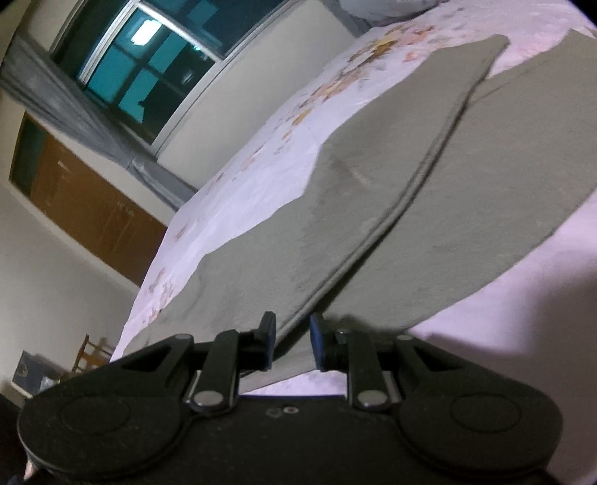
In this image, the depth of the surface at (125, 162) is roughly 1.61 m.
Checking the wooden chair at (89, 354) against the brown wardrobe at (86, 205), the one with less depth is the wooden chair.
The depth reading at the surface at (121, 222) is 2.02 m.
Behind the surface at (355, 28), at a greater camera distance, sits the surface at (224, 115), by 0.42 m.
